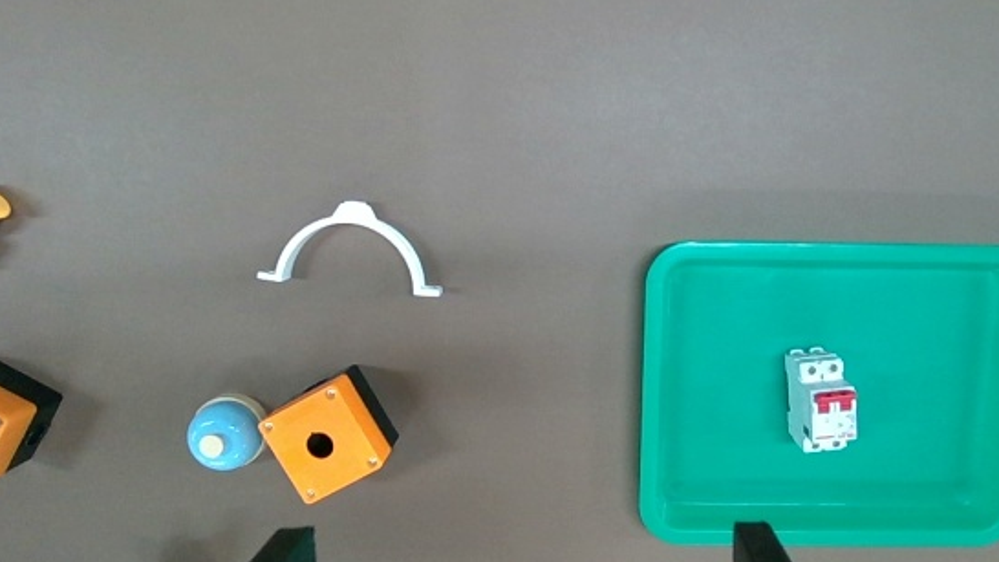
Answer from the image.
Prompt: Measure the width of the orange box at x=333, y=436 from the image. I need it in metres.
Response: 0.087 m.

Prompt: i need the depth for the tray at x=935, y=326
I need it in metres.
Response: 0.611 m.

Prompt: What's the length of the vector from the orange box at x=333, y=436 to the tray at x=935, y=326? I need it in metres.
Response: 0.513 m.

Prompt: Find the depth of the orange box at x=333, y=436. I need it in metres.
Response: 0.557 m.

